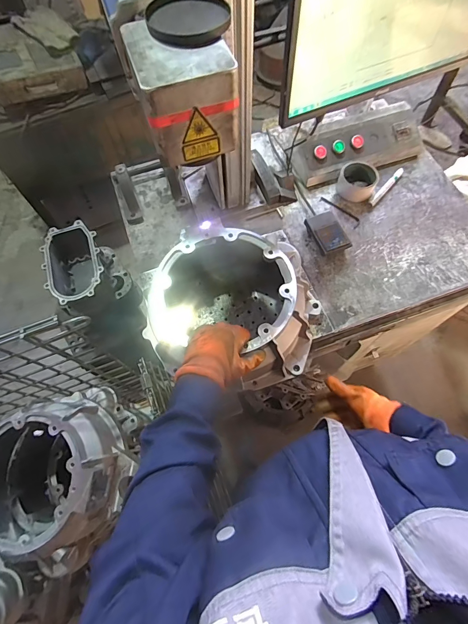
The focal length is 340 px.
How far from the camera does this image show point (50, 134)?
1345 millimetres

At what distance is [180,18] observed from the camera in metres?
0.368

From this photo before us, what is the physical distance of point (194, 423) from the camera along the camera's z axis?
41.0 cm

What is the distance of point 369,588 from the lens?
0.189 meters

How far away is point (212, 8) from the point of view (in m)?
0.369

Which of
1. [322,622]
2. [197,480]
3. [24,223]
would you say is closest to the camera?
[322,622]

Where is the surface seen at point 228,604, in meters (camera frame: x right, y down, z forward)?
(-0.003, 0.164, 0.189)

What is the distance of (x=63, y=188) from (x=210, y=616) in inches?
68.96

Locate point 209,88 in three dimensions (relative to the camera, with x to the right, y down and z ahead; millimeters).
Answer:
(-25, -225, 341)

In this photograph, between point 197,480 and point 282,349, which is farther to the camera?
point 282,349

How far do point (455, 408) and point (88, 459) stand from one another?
1.493 m

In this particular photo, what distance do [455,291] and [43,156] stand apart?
1.554 metres

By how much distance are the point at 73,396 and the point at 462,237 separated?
1002 mm

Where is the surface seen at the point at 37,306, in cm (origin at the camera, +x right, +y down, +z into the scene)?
(-101.2, -2.6, 173.9)

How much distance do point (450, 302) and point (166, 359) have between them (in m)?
0.639

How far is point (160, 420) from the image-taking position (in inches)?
16.07

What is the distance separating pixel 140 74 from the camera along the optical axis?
0.331 metres

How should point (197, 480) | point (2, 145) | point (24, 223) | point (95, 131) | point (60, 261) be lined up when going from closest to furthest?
point (197, 480) → point (60, 261) → point (2, 145) → point (95, 131) → point (24, 223)

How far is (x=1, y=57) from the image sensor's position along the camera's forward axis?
3.823ft

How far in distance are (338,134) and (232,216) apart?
0.342 m

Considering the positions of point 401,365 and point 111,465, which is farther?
point 401,365

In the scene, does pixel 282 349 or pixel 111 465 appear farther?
pixel 111 465

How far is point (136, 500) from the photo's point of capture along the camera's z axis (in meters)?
0.346
